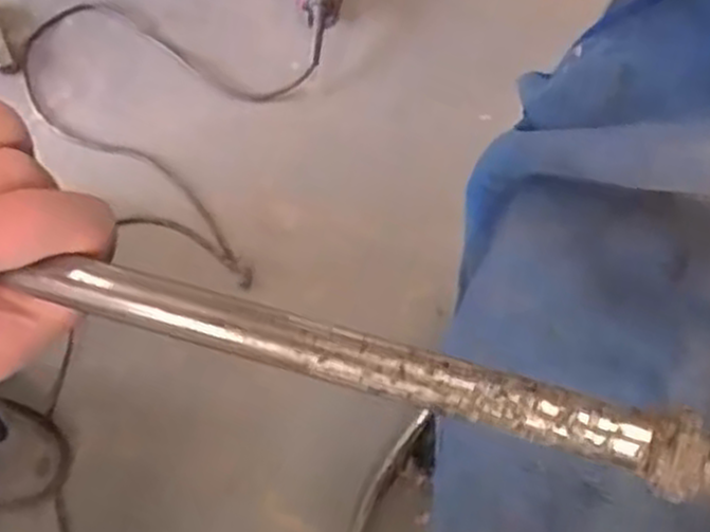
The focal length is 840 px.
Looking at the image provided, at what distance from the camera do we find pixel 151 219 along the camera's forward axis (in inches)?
38.84

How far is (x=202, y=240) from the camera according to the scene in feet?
3.21

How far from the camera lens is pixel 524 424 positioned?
0.678 feet

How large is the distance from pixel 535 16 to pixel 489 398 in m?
0.87

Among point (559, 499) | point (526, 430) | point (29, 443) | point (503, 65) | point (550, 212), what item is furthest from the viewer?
point (503, 65)

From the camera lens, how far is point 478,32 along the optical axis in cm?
100.4

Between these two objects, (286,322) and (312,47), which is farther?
(312,47)

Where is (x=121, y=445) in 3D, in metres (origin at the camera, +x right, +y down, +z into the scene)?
(-0.248, 0.190, 0.933)

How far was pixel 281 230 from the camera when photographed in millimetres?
980

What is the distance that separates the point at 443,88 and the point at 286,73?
19.5 centimetres

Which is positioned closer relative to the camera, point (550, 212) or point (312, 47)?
point (550, 212)

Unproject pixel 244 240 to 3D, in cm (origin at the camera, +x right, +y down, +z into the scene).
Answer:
(-12.5, -3.0, 97.4)

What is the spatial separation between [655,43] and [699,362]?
0.13m

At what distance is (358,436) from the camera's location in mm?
915

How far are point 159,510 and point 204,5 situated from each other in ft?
1.97

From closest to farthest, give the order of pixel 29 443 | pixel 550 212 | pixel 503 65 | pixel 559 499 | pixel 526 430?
pixel 526 430 < pixel 559 499 < pixel 550 212 < pixel 29 443 < pixel 503 65

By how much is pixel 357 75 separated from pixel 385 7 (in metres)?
0.10

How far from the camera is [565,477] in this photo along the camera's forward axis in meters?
0.28

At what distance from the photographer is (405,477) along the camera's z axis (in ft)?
2.96

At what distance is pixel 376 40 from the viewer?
103.0cm

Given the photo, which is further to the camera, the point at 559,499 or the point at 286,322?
the point at 559,499

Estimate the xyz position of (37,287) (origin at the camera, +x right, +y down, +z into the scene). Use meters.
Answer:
(-0.084, 0.005, 0.231)

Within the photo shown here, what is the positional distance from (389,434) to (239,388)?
0.559ft
